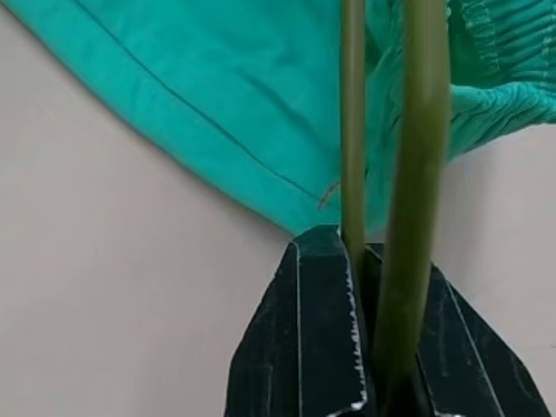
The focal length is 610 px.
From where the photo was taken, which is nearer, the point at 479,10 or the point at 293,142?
the point at 479,10

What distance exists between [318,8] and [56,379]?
12.2cm

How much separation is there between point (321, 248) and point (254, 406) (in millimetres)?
26

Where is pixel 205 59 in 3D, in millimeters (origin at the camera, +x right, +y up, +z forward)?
(-19, 41, 168)

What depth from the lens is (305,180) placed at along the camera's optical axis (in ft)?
0.526

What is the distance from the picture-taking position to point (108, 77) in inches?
6.37

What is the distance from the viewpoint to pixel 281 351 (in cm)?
6.6

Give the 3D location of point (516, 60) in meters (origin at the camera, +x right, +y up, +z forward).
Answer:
(0.050, 0.031, 0.124)

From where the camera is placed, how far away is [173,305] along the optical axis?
0.488 ft

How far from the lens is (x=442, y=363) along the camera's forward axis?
0.063 m

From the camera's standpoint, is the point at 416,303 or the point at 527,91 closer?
the point at 416,303

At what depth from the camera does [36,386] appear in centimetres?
14.0

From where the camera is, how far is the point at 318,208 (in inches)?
6.23

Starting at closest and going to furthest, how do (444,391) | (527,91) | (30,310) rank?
(444,391)
(527,91)
(30,310)

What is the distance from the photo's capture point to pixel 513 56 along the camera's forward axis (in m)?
0.124

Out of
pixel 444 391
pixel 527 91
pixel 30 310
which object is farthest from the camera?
pixel 30 310

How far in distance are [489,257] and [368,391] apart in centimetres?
11.2

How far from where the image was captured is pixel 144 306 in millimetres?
148

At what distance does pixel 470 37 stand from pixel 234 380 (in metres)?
0.099

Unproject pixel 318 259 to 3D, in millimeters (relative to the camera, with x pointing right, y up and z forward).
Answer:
(5, -7, 78)

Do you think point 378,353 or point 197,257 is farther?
point 197,257

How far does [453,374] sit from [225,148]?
109 mm

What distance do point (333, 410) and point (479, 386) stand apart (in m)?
0.016
